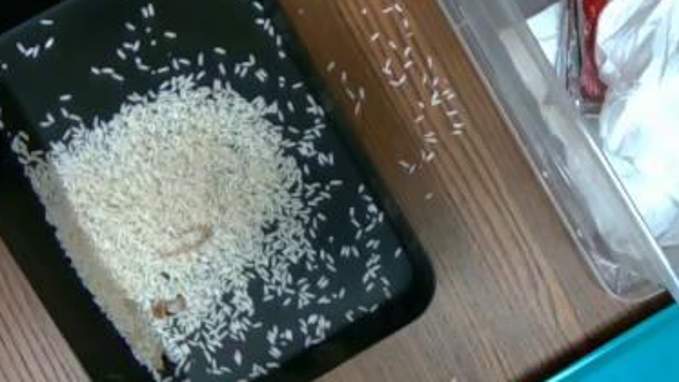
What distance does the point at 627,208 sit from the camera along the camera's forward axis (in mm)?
261

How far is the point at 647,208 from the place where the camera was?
0.331 metres

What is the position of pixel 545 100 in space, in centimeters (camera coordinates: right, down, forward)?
(12.1, -5.3, 33.6)

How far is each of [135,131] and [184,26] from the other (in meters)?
0.068

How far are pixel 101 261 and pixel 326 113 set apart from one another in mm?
156

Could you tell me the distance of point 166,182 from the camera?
1.190 ft

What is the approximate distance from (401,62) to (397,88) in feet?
0.051

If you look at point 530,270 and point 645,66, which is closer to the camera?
point 645,66

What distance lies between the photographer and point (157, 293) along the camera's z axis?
0.362 meters

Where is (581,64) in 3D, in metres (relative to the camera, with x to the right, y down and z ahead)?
(0.142, -0.075, 0.332)

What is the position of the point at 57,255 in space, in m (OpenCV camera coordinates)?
(-0.158, 0.037, 0.362)

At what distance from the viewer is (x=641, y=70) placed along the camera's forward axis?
0.303 m

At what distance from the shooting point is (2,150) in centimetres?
36.8

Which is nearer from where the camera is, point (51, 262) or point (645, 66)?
point (645, 66)

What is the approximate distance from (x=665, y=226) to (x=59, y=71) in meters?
0.369

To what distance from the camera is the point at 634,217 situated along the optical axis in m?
0.259

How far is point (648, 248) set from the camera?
25.8 cm

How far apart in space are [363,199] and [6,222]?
197 millimetres

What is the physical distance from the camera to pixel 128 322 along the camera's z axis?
14.27 inches

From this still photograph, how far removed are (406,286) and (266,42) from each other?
167mm

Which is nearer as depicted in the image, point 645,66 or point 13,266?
point 645,66
